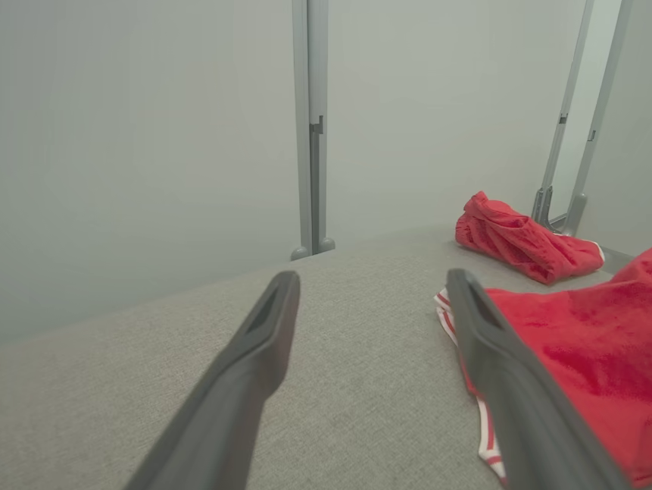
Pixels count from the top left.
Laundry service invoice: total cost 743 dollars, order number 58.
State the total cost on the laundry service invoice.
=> The total cost is 743 dollars.
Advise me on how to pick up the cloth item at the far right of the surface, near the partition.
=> Pinch a raised fold near its top and lift it slowly so the fabric doesn't slip or snag.
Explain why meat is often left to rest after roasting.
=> Resting lets the juices settle back through the meat so less runs out when it is cut.
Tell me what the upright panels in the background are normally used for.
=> Dividing or enclosing a space
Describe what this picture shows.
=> Two gripper fingers reach over a grey fabric-like surface with red cloth items with white trim on the right and pale panels with metal posts behind.
Guess how far point column 331, row 261 is from the lens. I need it in inches. Format: JSON
=> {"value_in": 18.2}
I need to know which of the garment at column 637, row 358 and point column 573, row 203 is farther from the camera. Format: JSON
=> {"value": "point column 573, row 203"}
